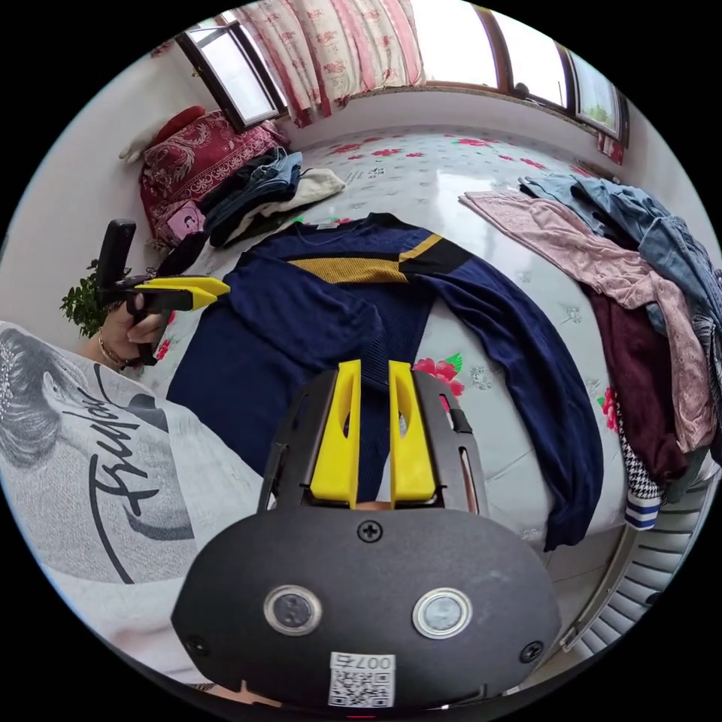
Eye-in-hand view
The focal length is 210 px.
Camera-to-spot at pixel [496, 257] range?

About 34.6 centimeters

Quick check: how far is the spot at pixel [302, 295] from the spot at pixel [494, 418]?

About 40.1 centimeters

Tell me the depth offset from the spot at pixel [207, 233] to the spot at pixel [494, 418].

About -32.8 centimeters

